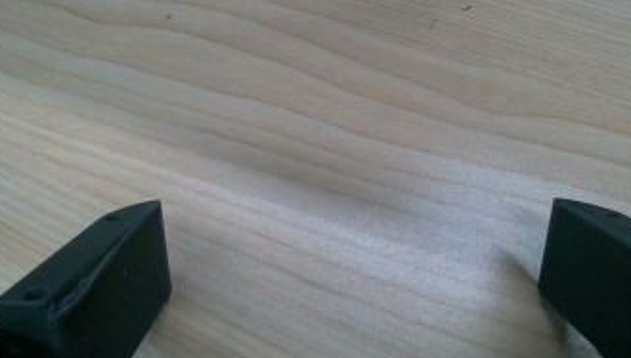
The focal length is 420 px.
the spot at pixel 494,265 distance from viewpoint:
13.3 cm
deeper object, the spot at pixel 431,117 vs the spot at pixel 303,265:
the spot at pixel 431,117
camera-to-spot at pixel 626,228 distance:
7.7 cm
the spot at pixel 534,140 z distance from camera:
15.8 cm
viewer distance to the spot at pixel 547,14:
19.4 cm
measured distance the spot at pixel 494,265 to the spot at pixel 431,117:
6.1 cm
depth reading for the spot at pixel 71,33:
18.4 cm
